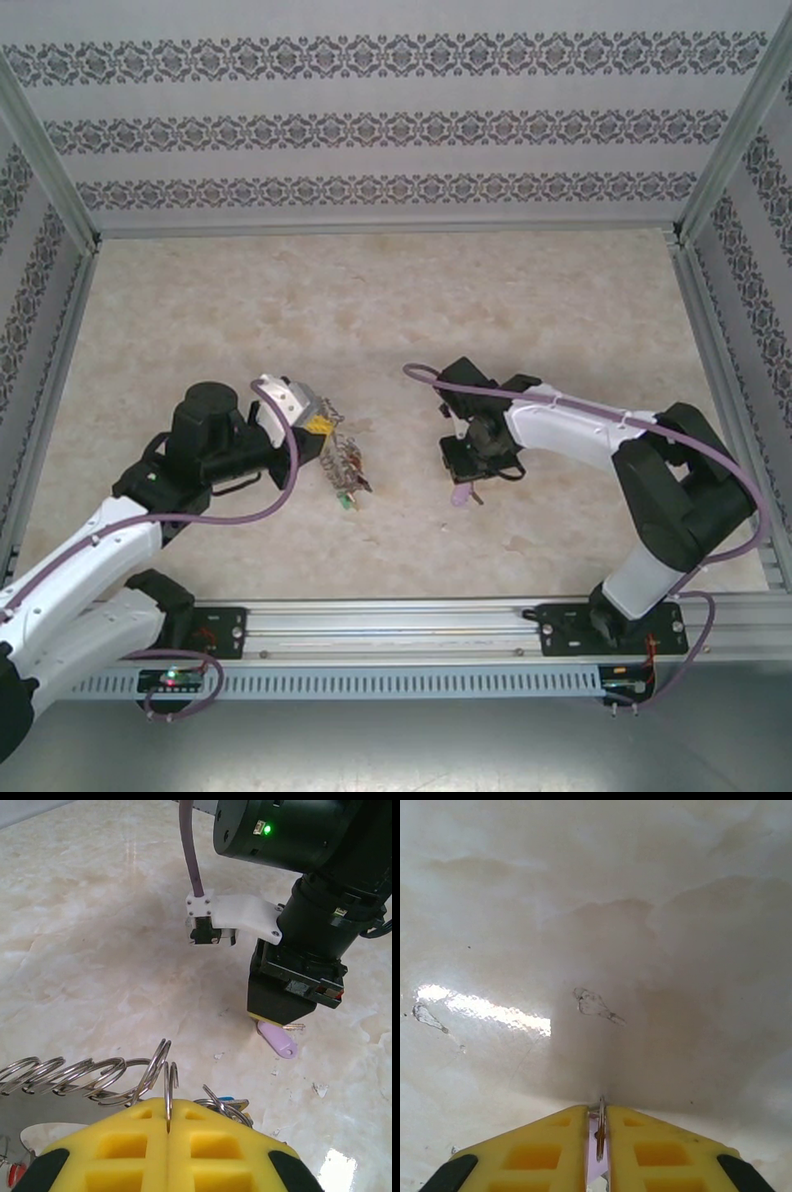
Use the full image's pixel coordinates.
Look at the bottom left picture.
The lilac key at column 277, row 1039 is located 25.3cm from the end effector's fingertips.
